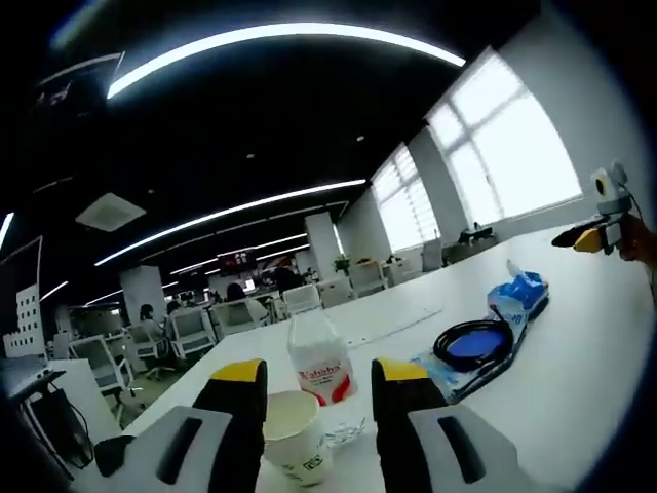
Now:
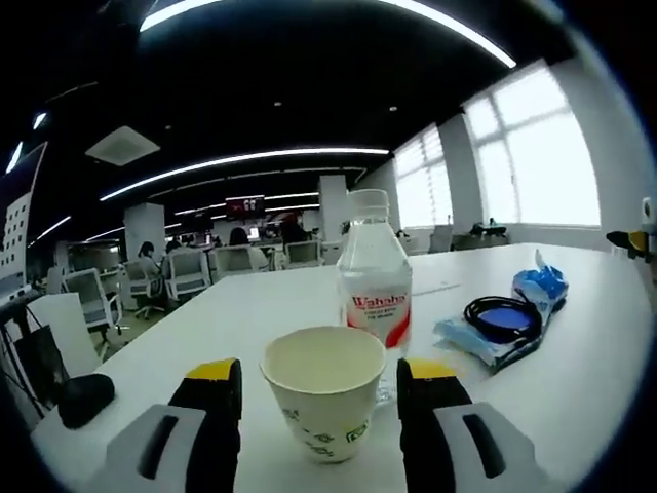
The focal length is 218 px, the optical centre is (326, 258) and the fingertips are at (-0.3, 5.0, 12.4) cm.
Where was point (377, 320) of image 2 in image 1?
[320, 386]
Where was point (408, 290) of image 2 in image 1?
[341, 358]
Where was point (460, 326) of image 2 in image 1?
[427, 362]
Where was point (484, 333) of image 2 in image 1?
[450, 364]
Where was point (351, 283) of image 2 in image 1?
[296, 361]
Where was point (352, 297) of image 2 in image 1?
[298, 371]
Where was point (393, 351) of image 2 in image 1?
[340, 404]
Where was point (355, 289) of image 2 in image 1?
[299, 365]
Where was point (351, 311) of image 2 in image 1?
[301, 381]
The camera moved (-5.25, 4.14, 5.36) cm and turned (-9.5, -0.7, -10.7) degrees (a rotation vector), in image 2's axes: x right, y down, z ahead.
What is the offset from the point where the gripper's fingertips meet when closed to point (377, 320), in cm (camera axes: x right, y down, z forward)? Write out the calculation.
Match in image 1: (320, 386)
Lens distortion: large, but it mostly cancels out here
With the camera's turn undone = (320, 386) rotated by (9.5, 0.7, 10.7) degrees = (304, 339)
Disparity in x = 304 - 377 = -73 px
Pixels from centre = 304 - 326 = -22 px
Depth = (focal length · move right - pixels from centre · move ahead) / disparity = (218 · (-5.25) - (-22) · 5.36) / (-73) = (-1144.5 - (-117.92)) / (-73) = -1026.58 / (-73) = 14.1 cm
Right of the camera ≈ 3.4 cm
Down from the camera ≈ 4.2 cm
Offset = (right, down, depth) - fingertips = (3.4, 4.2, 14.1) - (-0.3, 5.0, 12.4) = (3.7, -0.8, 1.7) cm
Between the fingers? no
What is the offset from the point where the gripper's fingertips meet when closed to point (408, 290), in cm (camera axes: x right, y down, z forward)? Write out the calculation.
Match in image 1: (341, 358)
Lens distortion: small
With the camera's turn undone = (341, 358) rotated by (9.5, 0.7, 10.7) degrees = (328, 318)
Disparity in x = 328 - 408 = -80 px
Pixels from centre = 328 - 326 = 2 px
Depth = (focal length · move right - pixels from centre · move ahead) / disparity = (218 · (-5.25) - 2 · 5.36) / (-80) = (-1144.5 - 10.72) / (-80) = -1155.22 / (-80) = 14.4 cm
Right of the camera ≈ 5.7 cm
Down from the camera ≈ 2.2 cm
Offset = (right, down, depth) - fingertips = (5.7, 2.2, 14.4) - (-0.3, 5.0, 12.4) = (6.0, -2.8, 2.0) cm
Between the fingers? no
